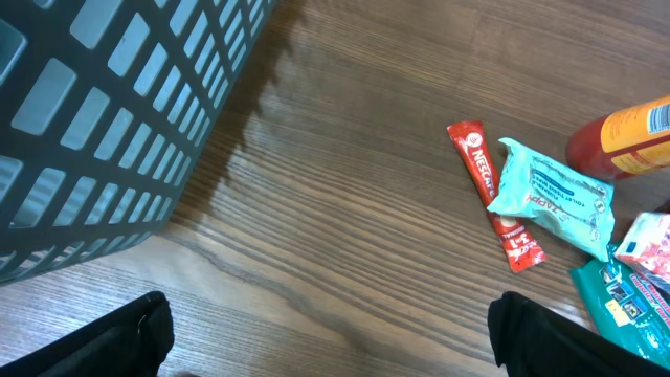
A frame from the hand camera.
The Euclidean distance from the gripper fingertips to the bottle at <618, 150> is 31.5 cm.
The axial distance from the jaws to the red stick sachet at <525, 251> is 18.9 cm.
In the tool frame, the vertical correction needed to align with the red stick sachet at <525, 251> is 12.0 cm down.
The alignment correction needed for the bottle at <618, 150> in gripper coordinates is 24.0 cm to the right and 2.4 cm down.
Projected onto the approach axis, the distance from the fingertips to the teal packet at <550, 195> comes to 20.0 cm.
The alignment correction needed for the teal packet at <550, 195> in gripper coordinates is 19.2 cm to the right and 6.6 cm down.
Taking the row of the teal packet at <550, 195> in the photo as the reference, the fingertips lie below it.
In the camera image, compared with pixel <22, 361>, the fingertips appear higher.
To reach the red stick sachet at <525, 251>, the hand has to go right.
